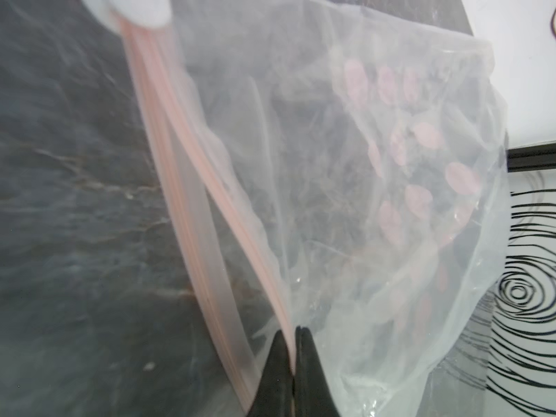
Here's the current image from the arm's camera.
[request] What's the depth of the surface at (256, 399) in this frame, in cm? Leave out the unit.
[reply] 6.3
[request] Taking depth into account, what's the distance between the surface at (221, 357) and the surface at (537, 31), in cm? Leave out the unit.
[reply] 41.9
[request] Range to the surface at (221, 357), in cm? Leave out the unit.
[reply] 9.1
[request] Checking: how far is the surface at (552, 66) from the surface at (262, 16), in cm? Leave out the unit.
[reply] 39.5
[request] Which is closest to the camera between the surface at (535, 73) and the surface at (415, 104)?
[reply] surface at (415, 104)
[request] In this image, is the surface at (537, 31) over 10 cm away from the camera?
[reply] yes
